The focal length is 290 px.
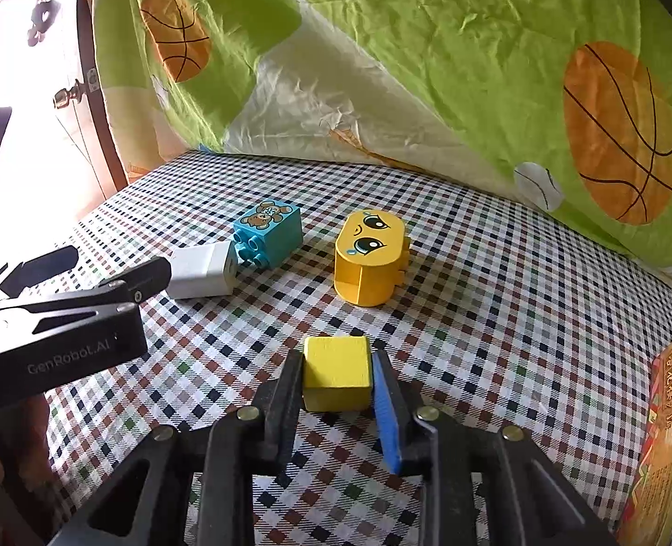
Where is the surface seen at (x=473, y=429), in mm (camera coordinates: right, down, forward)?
(42, 48, 71)

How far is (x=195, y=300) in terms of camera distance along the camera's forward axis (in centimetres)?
17.8

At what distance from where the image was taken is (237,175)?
1.048 ft

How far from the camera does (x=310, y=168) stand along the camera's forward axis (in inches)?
12.63

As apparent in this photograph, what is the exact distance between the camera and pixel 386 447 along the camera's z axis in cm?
7.5

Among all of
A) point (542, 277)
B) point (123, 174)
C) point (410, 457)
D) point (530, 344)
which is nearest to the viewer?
point (410, 457)

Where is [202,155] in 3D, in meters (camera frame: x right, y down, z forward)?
(-0.211, -0.188, 0.394)

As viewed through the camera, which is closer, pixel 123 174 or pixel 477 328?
pixel 477 328

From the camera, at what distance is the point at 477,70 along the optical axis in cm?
17.2

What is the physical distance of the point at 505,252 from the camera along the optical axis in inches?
8.22

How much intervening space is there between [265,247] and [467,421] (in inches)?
6.24

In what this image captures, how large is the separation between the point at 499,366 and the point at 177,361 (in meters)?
0.19

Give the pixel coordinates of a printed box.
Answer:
(659, 439)

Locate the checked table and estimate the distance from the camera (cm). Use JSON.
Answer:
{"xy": [495, 290], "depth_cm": 18.0}

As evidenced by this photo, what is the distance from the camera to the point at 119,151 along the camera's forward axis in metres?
0.40

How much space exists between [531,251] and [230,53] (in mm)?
383

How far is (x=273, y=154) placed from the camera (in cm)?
32.7

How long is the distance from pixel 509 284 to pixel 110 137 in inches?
26.39

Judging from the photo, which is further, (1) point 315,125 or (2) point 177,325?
(1) point 315,125
